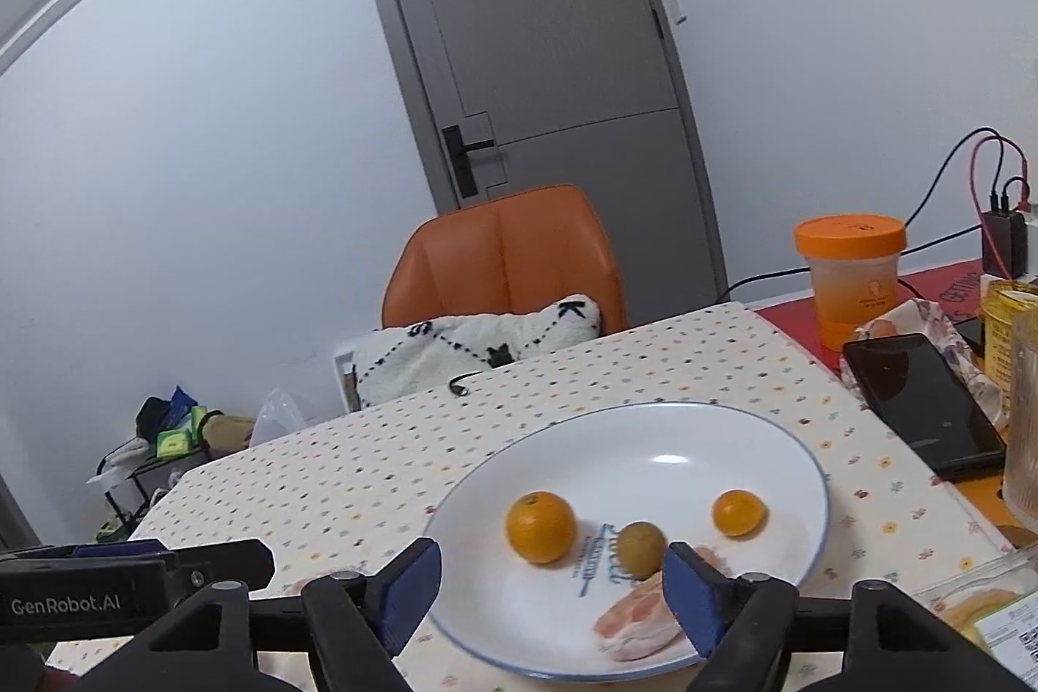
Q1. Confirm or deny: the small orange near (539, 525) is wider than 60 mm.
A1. no

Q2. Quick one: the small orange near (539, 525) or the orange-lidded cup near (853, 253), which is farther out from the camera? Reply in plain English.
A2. The orange-lidded cup is the more distant one.

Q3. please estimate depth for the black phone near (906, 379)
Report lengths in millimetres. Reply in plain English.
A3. It's roughly 324 mm from the lens.

